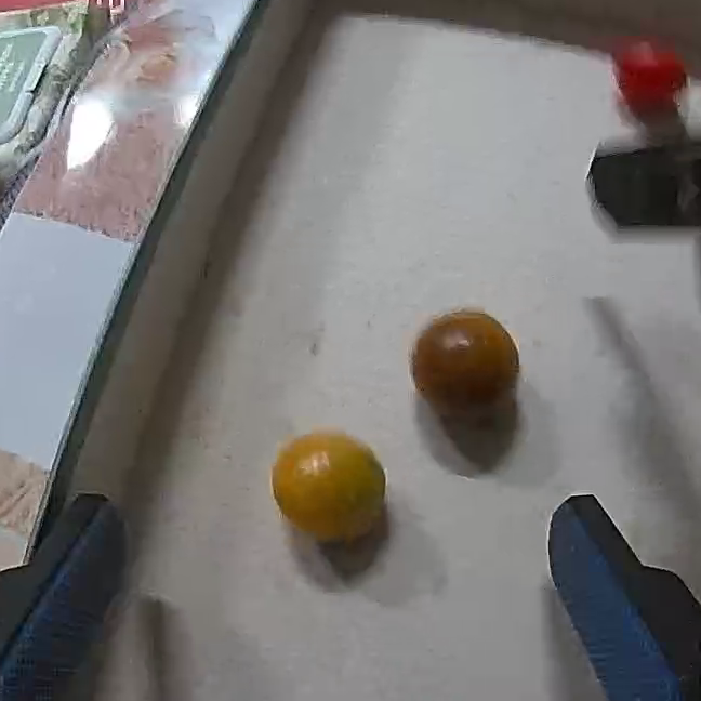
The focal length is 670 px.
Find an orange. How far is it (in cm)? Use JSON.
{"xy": [326, 476], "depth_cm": 12.3}
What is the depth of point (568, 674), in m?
0.12
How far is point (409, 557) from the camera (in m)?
0.13
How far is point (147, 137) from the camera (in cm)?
18.2
